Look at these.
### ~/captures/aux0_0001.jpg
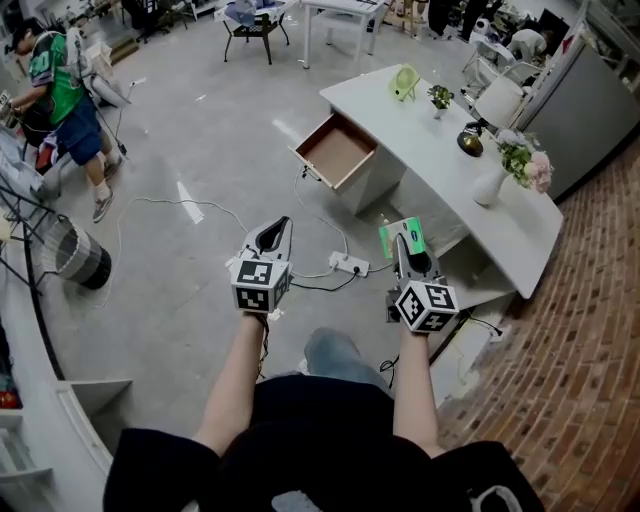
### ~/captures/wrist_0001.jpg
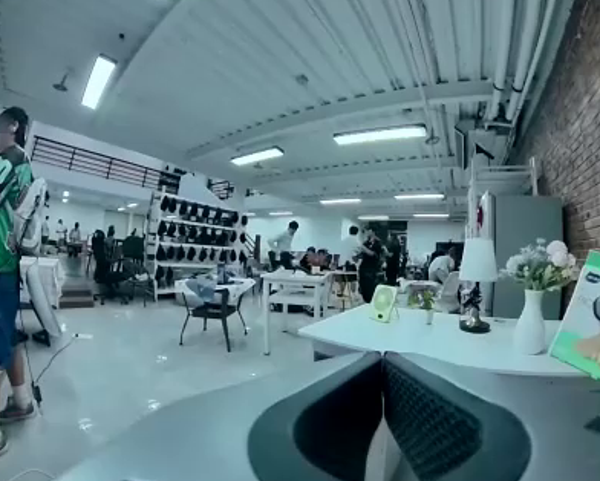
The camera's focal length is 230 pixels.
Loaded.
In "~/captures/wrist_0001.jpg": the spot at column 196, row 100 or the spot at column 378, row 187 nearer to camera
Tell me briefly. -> The nearer one is the spot at column 196, row 100.
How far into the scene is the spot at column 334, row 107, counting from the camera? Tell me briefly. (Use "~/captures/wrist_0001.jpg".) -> The camera is 2.64 m from the spot at column 334, row 107.
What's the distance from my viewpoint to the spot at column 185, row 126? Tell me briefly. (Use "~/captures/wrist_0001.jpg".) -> That's 3.73 m.
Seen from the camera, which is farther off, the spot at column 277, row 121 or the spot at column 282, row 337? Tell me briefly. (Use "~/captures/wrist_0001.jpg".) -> The farther one is the spot at column 277, row 121.
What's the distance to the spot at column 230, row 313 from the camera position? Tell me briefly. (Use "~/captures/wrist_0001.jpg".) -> 2.56 m.
